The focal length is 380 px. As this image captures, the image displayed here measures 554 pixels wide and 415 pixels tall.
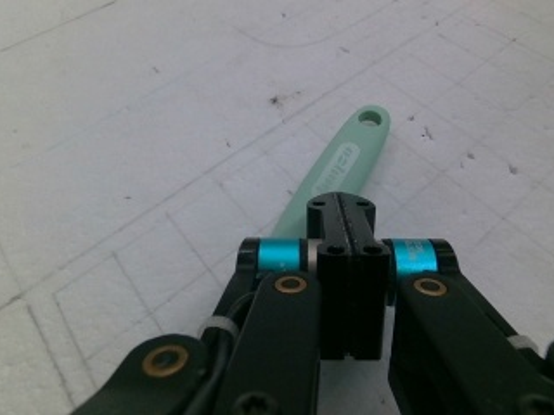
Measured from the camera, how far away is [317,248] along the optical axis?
76 millimetres

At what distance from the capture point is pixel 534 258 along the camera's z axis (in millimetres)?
105

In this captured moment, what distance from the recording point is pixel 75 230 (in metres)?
0.126

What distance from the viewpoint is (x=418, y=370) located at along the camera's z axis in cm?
6.2

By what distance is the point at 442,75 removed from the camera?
14.9cm

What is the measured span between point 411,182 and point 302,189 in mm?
42

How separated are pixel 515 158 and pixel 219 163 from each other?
0.338 ft

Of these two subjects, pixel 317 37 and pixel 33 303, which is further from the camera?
pixel 317 37

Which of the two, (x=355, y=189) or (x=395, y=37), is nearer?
(x=355, y=189)

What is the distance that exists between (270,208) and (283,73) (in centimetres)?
6.7

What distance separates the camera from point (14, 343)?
4.25 inches

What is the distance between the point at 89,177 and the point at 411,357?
0.122m

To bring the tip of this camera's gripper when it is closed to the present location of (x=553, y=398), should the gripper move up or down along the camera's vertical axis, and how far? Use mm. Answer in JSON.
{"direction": "down", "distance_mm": 16}

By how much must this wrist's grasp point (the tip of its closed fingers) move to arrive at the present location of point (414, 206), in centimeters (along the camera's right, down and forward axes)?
(2.7, -0.8, 0.5)

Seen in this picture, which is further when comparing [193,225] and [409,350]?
[193,225]

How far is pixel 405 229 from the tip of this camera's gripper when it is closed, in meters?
0.023

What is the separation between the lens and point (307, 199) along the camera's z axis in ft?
0.338

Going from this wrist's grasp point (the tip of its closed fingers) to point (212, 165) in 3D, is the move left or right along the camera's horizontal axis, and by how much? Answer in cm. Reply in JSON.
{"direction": "left", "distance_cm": 4.0}

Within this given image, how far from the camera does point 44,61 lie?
0.580 feet

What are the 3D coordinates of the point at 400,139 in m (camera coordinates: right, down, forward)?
(0.045, -0.025, 0.133)

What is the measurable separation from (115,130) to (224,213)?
60 millimetres

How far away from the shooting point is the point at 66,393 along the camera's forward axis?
0.326 ft

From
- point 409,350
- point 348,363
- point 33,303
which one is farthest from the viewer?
point 33,303

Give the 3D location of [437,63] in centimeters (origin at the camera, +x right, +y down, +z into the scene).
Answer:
(6.7, -6.1, 15.3)

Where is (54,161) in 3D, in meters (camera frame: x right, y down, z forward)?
(-0.082, -0.017, 0.143)

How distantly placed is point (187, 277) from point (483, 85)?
132 mm

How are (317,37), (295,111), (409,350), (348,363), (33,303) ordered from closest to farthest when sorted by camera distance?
(409,350), (348,363), (33,303), (295,111), (317,37)
